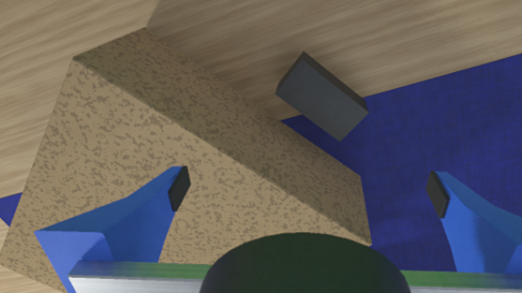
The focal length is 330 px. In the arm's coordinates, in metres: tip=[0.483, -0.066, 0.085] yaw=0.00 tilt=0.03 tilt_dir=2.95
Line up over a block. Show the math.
Block: at (321, 97)
Spot straight below the gripper: (312, 100)
Offset right in the picture ≈ 0.007 m
Offset up in the picture ≈ 0.003 m
Picture right, in the arm's axes = (cos(yaw), sin(yaw)) = (cos(0.00), sin(0.00)) = (1.000, 0.000)
Picture up, in the arm's axes = (-sin(yaw), cos(yaw)) = (0.000, 1.000)
Move = offset right * picture right + offset up * picture up = 0.007 * (1.000, 0.000) + 0.003 * (0.000, 1.000) = (0.007, 0.003) m
Goal = tip + move = (0.483, -0.066) + (0.007, 0.003) = (0.490, -0.063) m
Distance to move = sqrt(0.007^2 + 0.003^2) = 0.008 m
Lined up already (within 0.02 m)? 0.008 < 0.02, so yes
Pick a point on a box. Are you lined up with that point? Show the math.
Box: at (161, 124)
Spot straight below the gripper: (312, 100)
Offset right in the picture ≈ -0.080 m
Offset up in the picture ≈ 0.007 m, after correcting for the viewing angle (in raw pixels, the point is below the landing spot)
Picture right, in the arm's axes = (cos(yaw), sin(yaw)) = (cos(0.00), sin(0.00)) = (1.000, 0.000)
Picture up, in the arm's axes = (-sin(yaw), cos(yaw)) = (0.000, 1.000)
Move = offset right * picture right + offset up * picture up = -0.080 * (1.000, 0.000) + 0.007 * (0.000, 1.000) = (-0.080, 0.007) m
Goal = tip + move = (0.483, -0.066) + (-0.080, 0.007) = (0.403, -0.059) m
Distance to move = sqrt((-0.080)^2 + 0.007^2) = 0.080 m
Lined up (within 0.02 m)? 0.080 >= 0.02, so no
